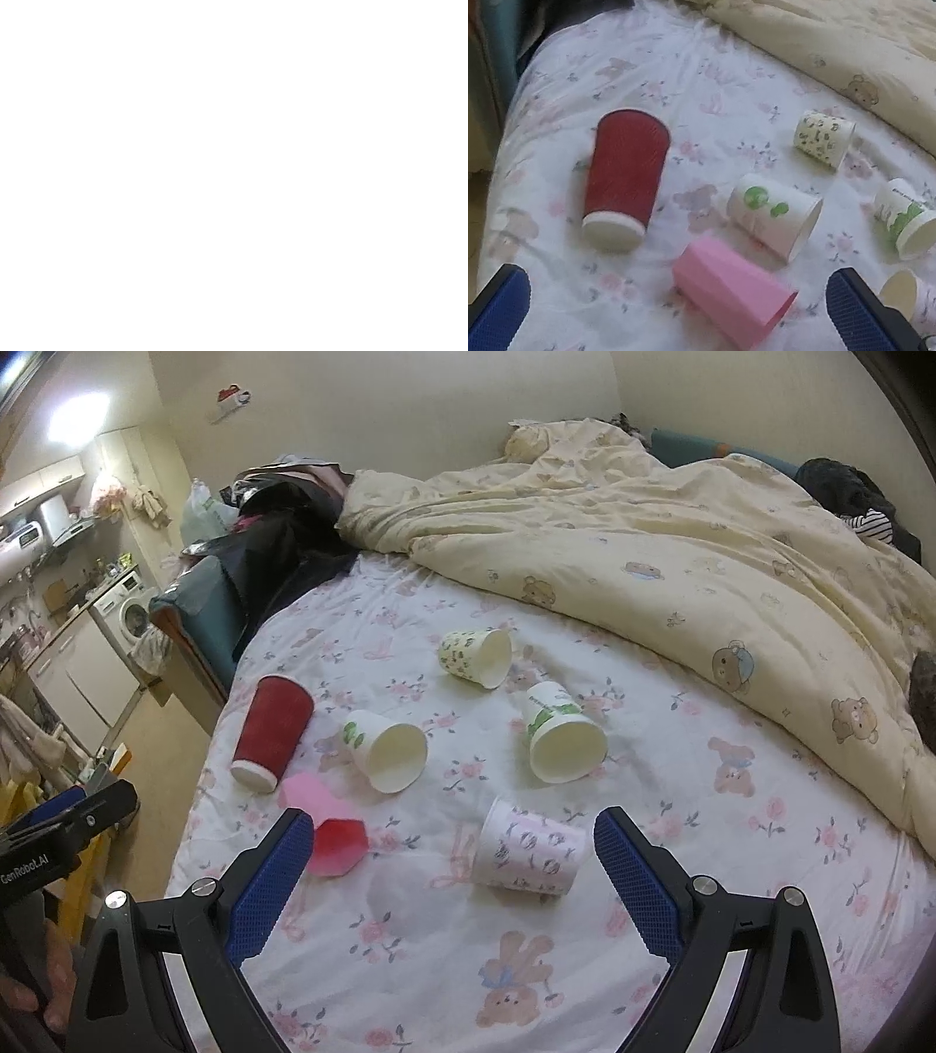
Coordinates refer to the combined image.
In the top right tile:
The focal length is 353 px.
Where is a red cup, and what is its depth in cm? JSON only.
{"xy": [626, 176], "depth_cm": 32.8}
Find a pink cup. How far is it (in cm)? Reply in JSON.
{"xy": [732, 299], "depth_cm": 25.4}
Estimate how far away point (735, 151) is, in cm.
44.5
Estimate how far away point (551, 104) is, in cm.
44.9
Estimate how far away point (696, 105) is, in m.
0.49
